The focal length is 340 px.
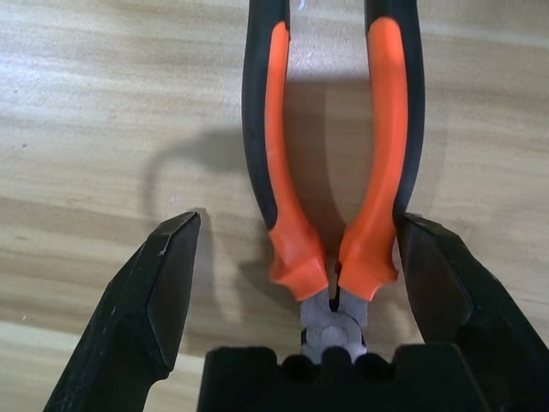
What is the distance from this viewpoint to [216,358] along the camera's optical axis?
0.061m

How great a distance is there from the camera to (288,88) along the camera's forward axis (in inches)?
4.63

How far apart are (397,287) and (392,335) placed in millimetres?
18

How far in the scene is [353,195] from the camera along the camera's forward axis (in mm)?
122

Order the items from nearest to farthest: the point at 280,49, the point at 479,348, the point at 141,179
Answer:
the point at 479,348
the point at 280,49
the point at 141,179

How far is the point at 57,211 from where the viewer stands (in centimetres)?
13.2

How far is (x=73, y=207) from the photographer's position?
0.131 m

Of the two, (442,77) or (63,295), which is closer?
(442,77)

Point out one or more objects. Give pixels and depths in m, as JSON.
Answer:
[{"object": "orange-and-black-handled pliers", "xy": [385, 163], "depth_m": 0.105}]

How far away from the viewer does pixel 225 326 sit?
133mm

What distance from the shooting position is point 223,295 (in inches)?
5.12

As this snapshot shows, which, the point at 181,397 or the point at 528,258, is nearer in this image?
the point at 528,258

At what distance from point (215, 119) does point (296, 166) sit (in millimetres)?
33

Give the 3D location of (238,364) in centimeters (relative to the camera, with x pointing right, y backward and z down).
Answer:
(-0.6, -6.0, 2.9)

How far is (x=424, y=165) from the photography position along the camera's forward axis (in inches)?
4.43

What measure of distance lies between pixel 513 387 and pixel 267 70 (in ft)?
0.323

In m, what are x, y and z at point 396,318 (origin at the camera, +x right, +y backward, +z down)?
(0.047, -0.126, 0.043)

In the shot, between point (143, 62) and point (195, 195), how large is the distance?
0.161ft
